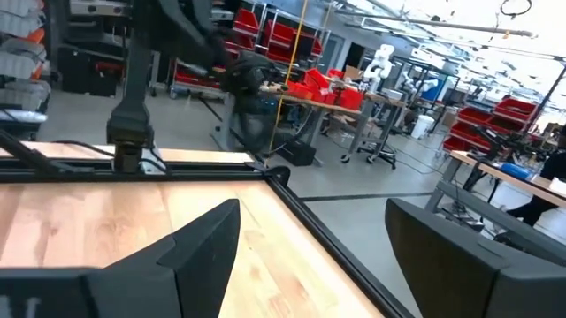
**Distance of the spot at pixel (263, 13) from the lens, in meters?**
4.432

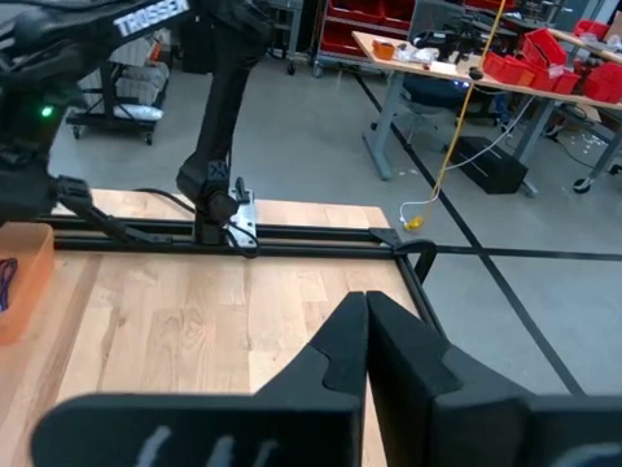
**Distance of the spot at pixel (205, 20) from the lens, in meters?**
0.554

